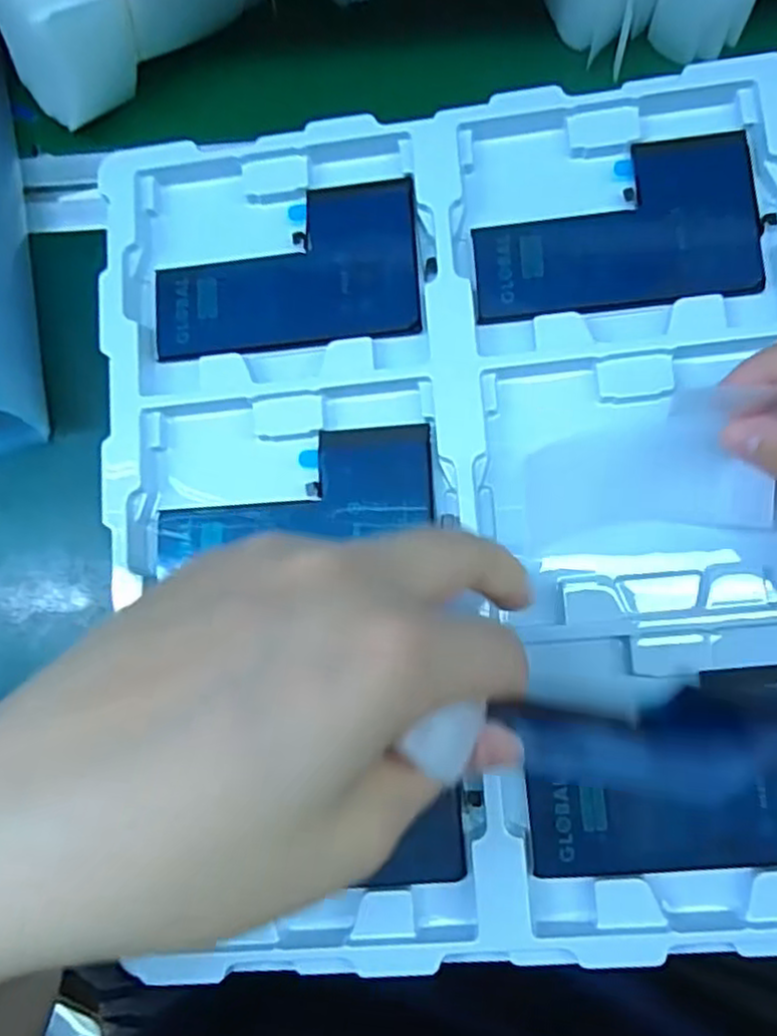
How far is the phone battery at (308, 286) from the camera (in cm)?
28.5
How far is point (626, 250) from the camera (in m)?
0.272
